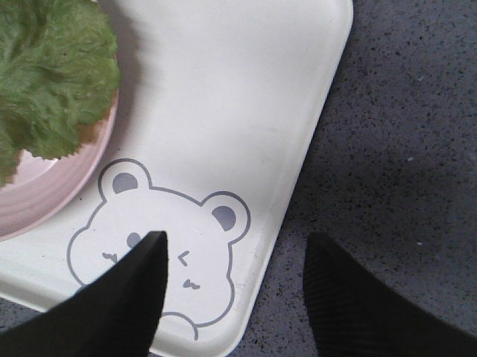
Which side, left or right, should the arm veer to avoid clipping the leaf @ (45,74)?
Right.

For a grab at the centre of this view, which way would the grab be too far relative to the leaf @ (45,74), left or right?
Right.

